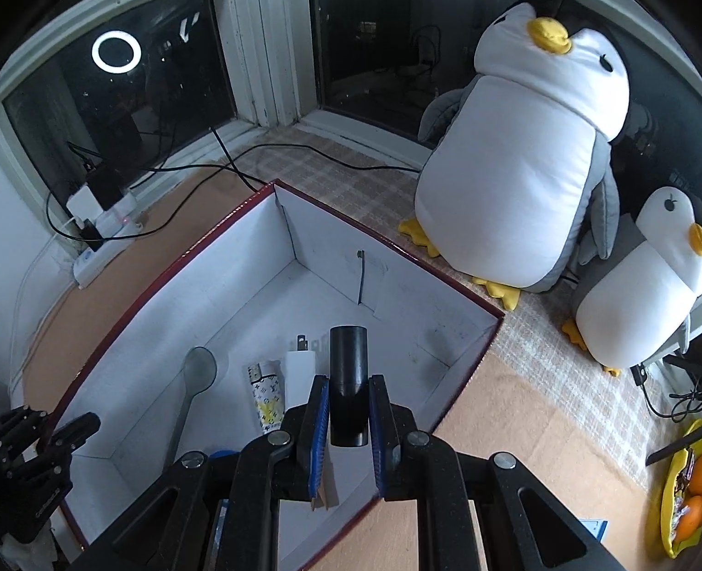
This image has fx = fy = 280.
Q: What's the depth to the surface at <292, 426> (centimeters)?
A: It's 8.1 centimeters away.
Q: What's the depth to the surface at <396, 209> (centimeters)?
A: It's 33.3 centimeters away.
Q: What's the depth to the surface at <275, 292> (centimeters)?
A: It's 26.7 centimeters away.
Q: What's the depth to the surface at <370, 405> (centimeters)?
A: It's 10.2 centimeters away.
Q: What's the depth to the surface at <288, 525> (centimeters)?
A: It's 15.7 centimeters away.
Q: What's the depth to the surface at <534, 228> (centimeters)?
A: It's 19.0 centimeters away.
